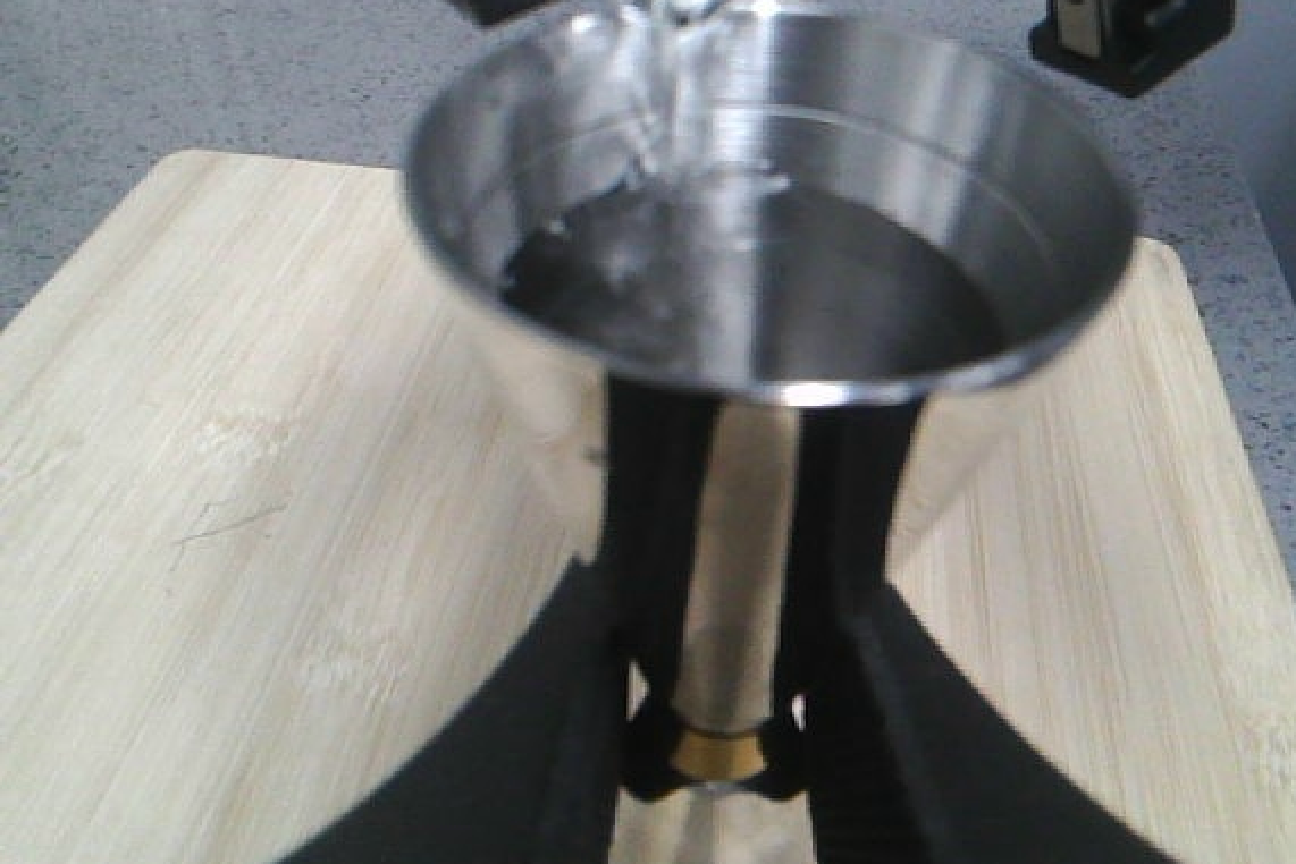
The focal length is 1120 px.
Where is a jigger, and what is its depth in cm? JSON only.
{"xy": [890, 227], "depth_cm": 9.1}
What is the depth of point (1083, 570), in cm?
21.5
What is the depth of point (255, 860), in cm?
16.8
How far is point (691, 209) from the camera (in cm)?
9.4
